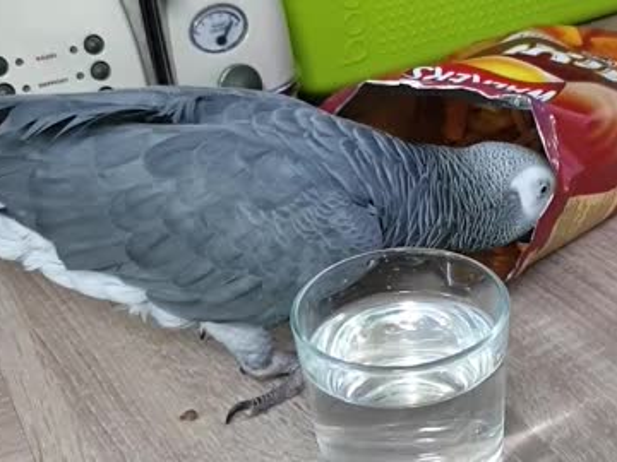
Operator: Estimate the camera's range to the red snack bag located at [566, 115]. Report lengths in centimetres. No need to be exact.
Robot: 99 cm
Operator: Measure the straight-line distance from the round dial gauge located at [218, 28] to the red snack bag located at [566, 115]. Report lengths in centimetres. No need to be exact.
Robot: 24 cm
